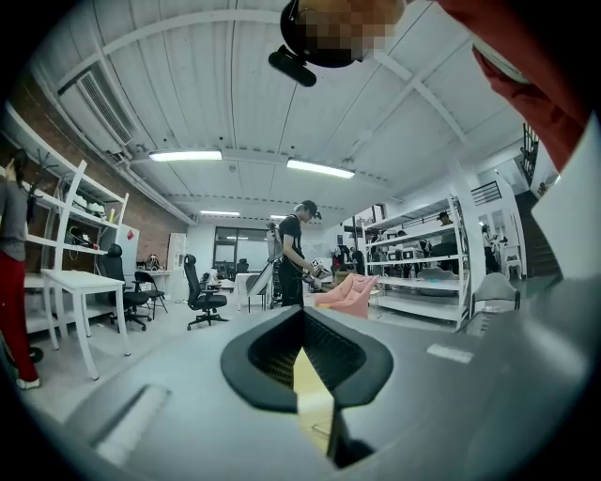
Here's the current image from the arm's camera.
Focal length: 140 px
am i right that the spot at (181, 282) is further from camera than the spot at (240, 165) -> yes
Depth to the spot at (348, 294), please. -> Along the camera's viewing axis, the spot at (348, 294) is 1.77 meters out.
What distance separates the spot at (227, 282) from the camera? -> The z-distance from the camera to the spot at (227, 282) is 4.65 meters.
How much distance separates the camera from the spot at (205, 318)? -> The spot at (205, 318) is at a depth of 1.77 meters.
Estimate the true distance between the spot at (240, 165) and the spot at (187, 174). -> The Euclidean distance from the spot at (240, 165) to the spot at (187, 174) measures 1.24 meters.
